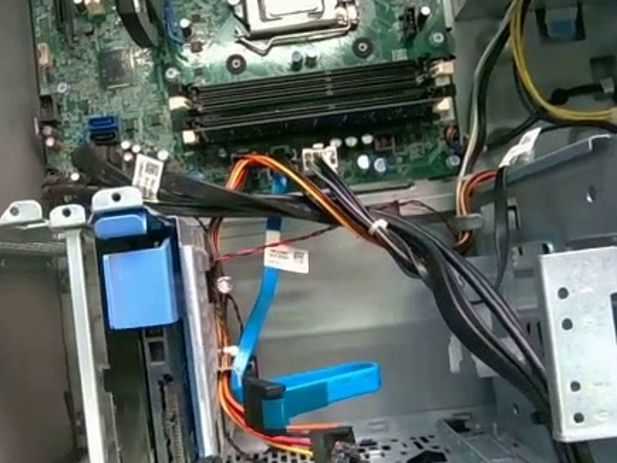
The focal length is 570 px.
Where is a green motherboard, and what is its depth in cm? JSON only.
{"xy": [283, 34], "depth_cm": 33.0}
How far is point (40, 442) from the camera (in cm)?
28.5
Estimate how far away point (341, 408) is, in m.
0.34
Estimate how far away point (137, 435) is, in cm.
19.6
